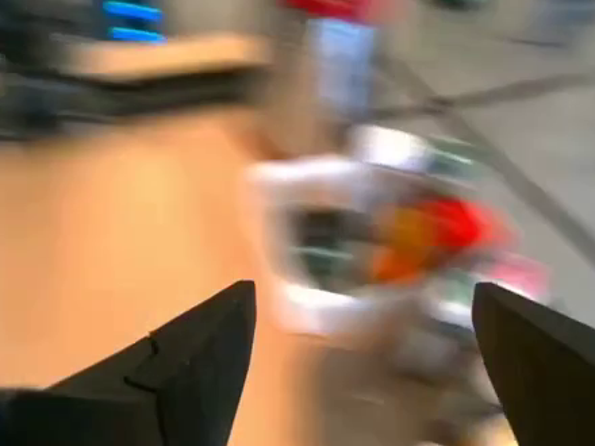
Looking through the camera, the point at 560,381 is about 3 in away.
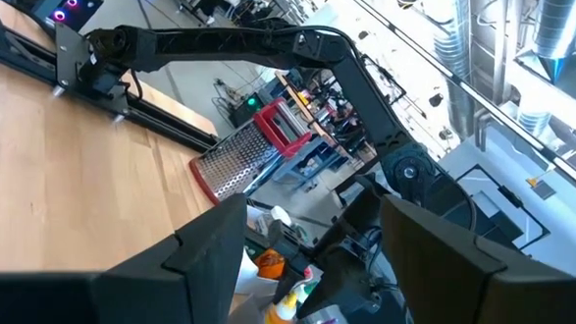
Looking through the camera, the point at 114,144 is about 21 in away.
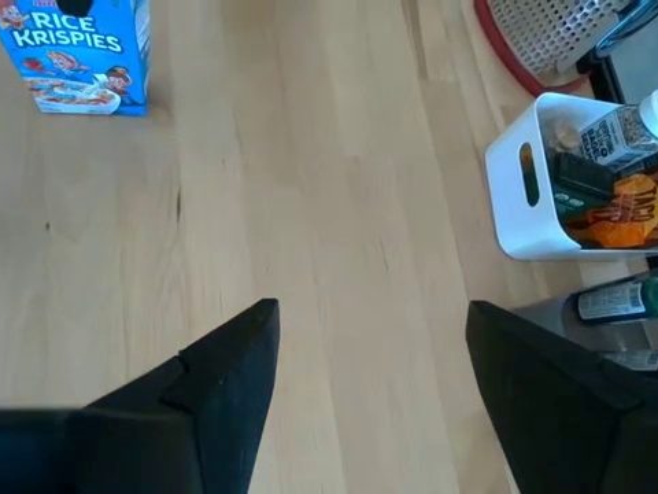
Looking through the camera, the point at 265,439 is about 13 in away.
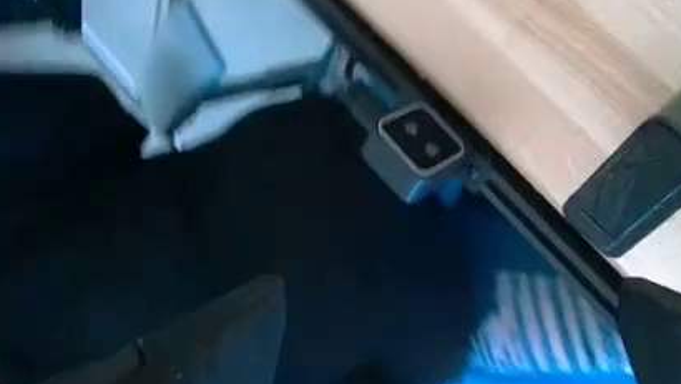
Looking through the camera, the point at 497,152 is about 13 in away.
